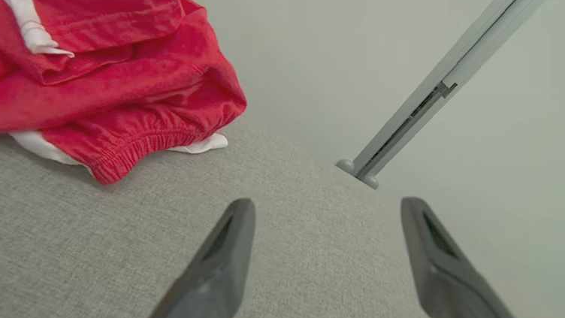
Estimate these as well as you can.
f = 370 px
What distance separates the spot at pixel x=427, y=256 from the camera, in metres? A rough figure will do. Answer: Approx. 0.08 metres
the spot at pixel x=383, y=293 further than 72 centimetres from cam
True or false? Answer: False
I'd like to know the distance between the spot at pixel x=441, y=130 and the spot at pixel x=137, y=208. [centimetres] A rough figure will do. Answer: Approx. 68 centimetres
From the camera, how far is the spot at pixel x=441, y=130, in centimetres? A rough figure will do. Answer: Approx. 76 centimetres
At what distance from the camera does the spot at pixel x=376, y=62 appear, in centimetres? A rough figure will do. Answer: Approx. 71 centimetres
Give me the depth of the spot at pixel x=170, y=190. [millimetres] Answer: Approx. 264 millimetres
